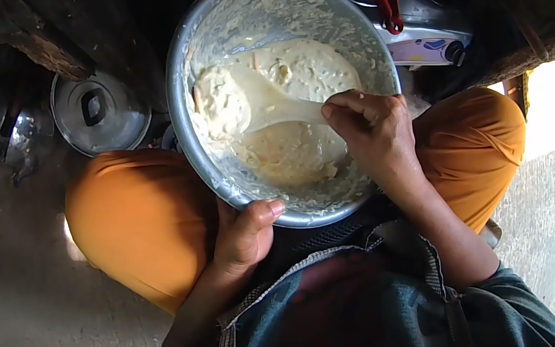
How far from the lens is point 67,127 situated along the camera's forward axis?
1.720ft

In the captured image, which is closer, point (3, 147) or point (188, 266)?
point (188, 266)

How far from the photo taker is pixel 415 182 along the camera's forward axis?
0.757ft

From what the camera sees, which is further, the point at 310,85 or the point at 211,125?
the point at 310,85

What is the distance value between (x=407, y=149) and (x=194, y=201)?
0.20 meters

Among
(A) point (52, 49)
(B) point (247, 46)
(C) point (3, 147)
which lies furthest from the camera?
(C) point (3, 147)

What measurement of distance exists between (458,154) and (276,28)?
25.9 centimetres

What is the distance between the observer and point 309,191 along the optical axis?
0.997ft

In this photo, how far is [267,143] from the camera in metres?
0.31

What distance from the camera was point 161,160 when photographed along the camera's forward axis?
275 mm

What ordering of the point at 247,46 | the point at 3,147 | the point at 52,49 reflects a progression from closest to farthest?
the point at 52,49, the point at 247,46, the point at 3,147

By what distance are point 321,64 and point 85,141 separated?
1.689 feet

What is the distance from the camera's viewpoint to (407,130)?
0.23 meters

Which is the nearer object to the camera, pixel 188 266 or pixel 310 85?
pixel 188 266

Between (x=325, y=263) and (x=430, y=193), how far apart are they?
0.12m

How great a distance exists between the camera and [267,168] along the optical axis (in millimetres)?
307

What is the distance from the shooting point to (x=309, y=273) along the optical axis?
0.939 ft

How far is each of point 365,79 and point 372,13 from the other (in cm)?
25.5

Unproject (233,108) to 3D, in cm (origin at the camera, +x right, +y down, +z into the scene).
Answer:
(-4.0, -5.9, 26.8)

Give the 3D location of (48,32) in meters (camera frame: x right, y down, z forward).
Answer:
(-0.202, -0.121, 0.186)

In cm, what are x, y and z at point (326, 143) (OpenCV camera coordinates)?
(5.4, -3.2, 32.4)

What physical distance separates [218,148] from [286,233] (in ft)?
0.34

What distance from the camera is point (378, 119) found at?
0.23 meters
